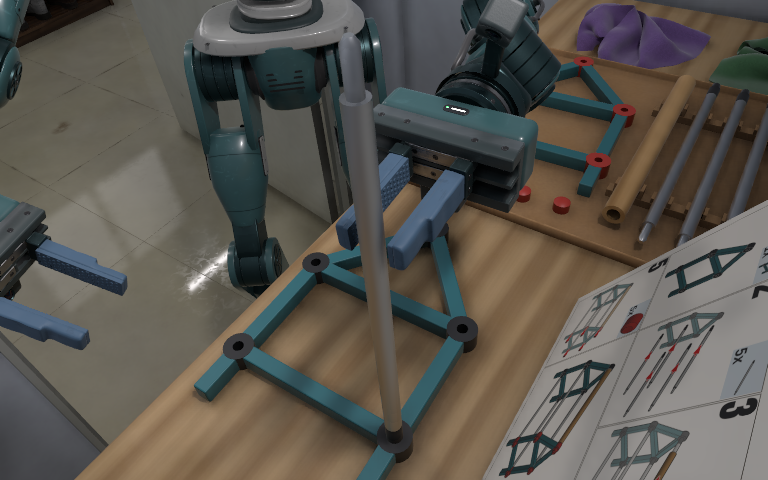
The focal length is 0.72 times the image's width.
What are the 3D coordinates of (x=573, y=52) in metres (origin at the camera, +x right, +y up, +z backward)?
(0.346, 0.343, -1.017)

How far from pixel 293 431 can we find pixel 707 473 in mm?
377

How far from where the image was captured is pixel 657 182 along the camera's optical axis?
77.3cm

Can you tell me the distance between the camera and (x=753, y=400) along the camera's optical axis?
0.300 m

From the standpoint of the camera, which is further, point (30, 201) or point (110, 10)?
point (110, 10)

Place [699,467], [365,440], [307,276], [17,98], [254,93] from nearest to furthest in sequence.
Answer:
[699,467]
[365,440]
[307,276]
[254,93]
[17,98]

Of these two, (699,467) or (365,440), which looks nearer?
(699,467)

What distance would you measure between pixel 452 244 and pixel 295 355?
24.6cm

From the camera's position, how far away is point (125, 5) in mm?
3476

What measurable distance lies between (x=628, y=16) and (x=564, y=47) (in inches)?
4.78

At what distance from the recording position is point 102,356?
162.8cm

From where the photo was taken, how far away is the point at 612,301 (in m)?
0.554

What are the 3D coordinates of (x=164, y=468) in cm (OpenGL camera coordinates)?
(-21.2, -22.1, -53.7)

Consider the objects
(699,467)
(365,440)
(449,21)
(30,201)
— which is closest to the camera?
(699,467)

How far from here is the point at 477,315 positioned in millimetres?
640

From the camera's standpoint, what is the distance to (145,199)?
2.123 m

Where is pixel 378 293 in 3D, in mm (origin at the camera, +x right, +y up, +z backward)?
(-4, -35, -359)

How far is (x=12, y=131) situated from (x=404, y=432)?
271.7cm

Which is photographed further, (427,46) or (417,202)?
(427,46)

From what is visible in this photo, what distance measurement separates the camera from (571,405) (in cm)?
46.6

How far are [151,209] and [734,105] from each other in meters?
1.869

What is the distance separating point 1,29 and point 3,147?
2.154 metres

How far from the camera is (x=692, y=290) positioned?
44.0cm
